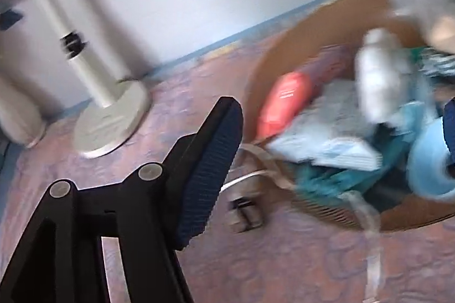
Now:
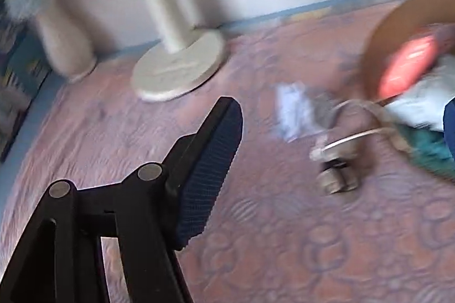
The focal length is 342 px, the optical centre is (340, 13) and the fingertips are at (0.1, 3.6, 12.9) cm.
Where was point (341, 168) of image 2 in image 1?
[244, 207]
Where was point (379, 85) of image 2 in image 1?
[257, 127]
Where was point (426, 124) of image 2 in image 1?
[308, 160]
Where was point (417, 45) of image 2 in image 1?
[286, 82]
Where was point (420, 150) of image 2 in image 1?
[301, 187]
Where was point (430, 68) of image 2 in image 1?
[309, 101]
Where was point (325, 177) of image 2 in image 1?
[231, 217]
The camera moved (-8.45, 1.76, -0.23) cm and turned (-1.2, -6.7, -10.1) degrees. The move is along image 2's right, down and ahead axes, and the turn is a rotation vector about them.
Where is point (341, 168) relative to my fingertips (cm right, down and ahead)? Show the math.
Match in image 1: (244, 207)
Lens distortion: too large to triangulate
Estimated depth ≈ 27.8 cm
Right of the camera ≈ 0.1 cm
Down from the camera ≈ 13.6 cm
Offset = (right, down, depth) − fingertips = (0.1, 13.6, 27.8) − (0.1, 3.6, 12.9) = (0.0, 10.0, 14.9) cm
If I closed now, would that point be between the fingertips? no
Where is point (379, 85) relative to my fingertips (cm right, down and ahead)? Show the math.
Match in image 1: (257, 127)
Lens distortion: small
Corrected for the turn = (257, 127) rotated by (1.2, 6.7, 10.1) degrees = (281, 104)
Disparity in x = 281 − 379 = -98 px
Pixels from centre = 281 − 340 = -59 px
Depth = (focal length × move right − pixels from centre × move ahead) ÷ disparity = (342 × (-8.45) − (-59) × (-0.23)) ÷ (-98) = (-2889.9 − 13.57) ÷ (-98) = -2903.47 ÷ (-98) = 29.6 cm
Right of the camera ≈ 3.4 cm
Down from the camera ≈ 6.4 cm
Offset = (right, down, depth) − fingertips = (3.4, 6.4, 29.6) − (0.1, 3.6, 12.9) = (3.3, 2.8, 16.7) cm
If I closed now, would that point be between the fingertips? no
